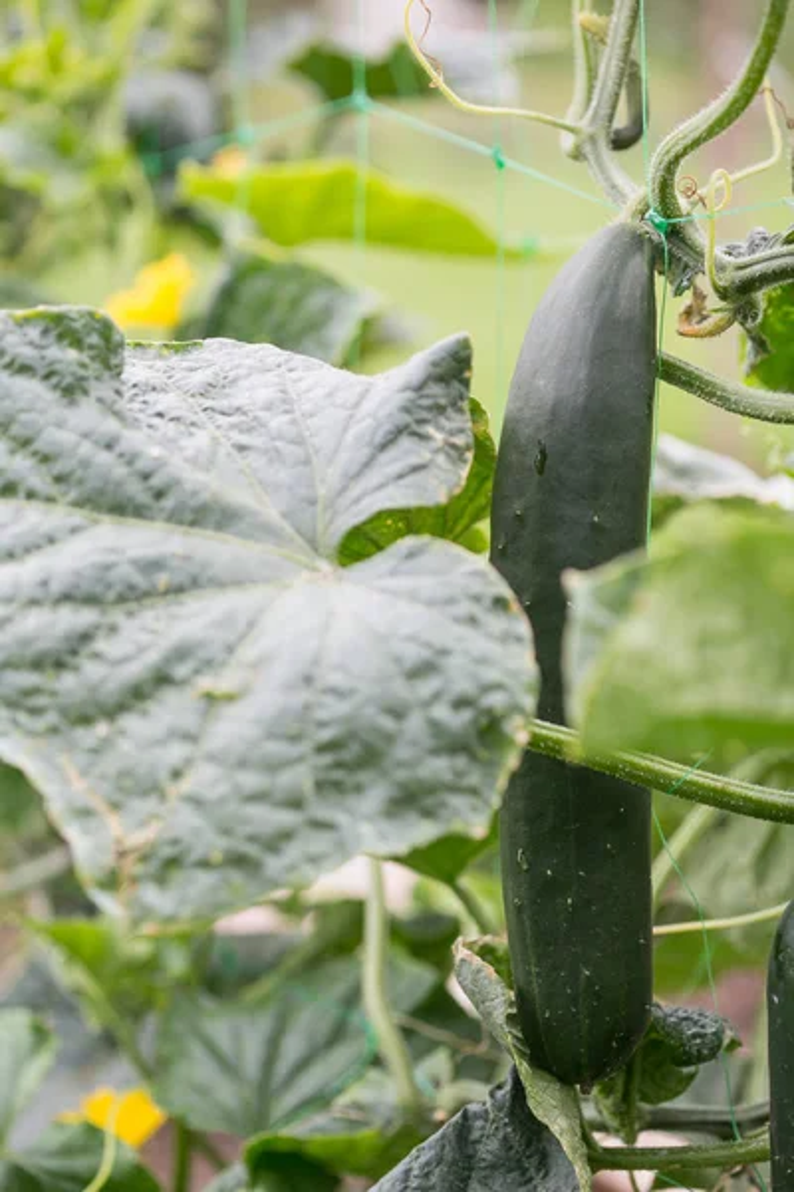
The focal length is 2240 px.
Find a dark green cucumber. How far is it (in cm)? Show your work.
Location: (534, 547)
Opposite edges: (570, 1083), (594, 237)
Span in the image = √((594 - 570)² + (1083 - 237)²) = 846 px
Actual span ≈ 23.5 cm
Depth = focal length · actual span / span in the image = 2240 · 23.5 / 846 = 62.2 cm
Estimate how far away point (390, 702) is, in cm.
55.4
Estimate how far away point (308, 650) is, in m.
0.559
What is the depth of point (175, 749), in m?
0.557
